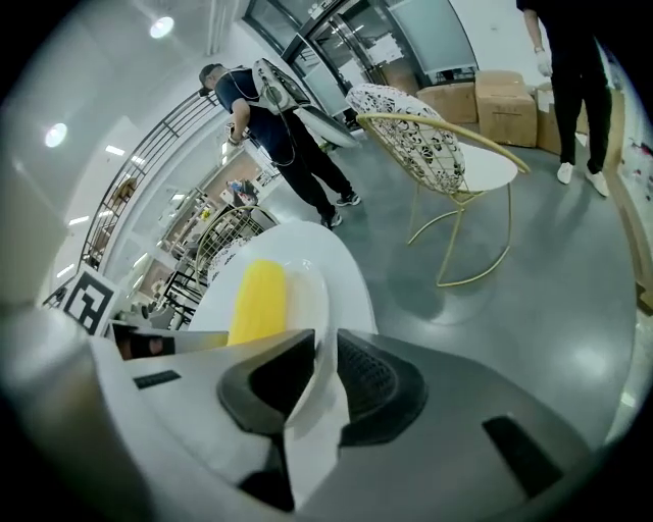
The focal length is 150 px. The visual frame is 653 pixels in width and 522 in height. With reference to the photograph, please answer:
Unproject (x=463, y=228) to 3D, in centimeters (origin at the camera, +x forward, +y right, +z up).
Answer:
(69.3, 78.0, 16.6)

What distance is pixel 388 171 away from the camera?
1463 mm

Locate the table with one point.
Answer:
(349, 296)

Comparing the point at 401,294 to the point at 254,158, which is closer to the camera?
the point at 401,294

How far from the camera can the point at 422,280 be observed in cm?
69.5

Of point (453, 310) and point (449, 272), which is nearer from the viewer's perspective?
point (453, 310)

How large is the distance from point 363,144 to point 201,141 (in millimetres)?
3831

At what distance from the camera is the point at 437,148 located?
233 millimetres

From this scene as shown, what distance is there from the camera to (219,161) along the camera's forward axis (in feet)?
14.750

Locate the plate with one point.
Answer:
(305, 296)

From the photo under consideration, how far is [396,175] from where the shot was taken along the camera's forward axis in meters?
1.338

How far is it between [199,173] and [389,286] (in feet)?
20.504

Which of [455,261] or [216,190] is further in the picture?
[216,190]

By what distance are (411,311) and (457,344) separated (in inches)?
9.73

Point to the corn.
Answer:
(257, 299)

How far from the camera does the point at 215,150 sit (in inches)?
146.34

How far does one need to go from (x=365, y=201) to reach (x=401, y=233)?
57.9 centimetres

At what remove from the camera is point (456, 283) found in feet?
1.925

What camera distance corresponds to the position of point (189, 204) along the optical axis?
3363 millimetres

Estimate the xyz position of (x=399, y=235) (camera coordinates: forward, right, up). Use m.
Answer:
(0.935, 0.475, 0.150)
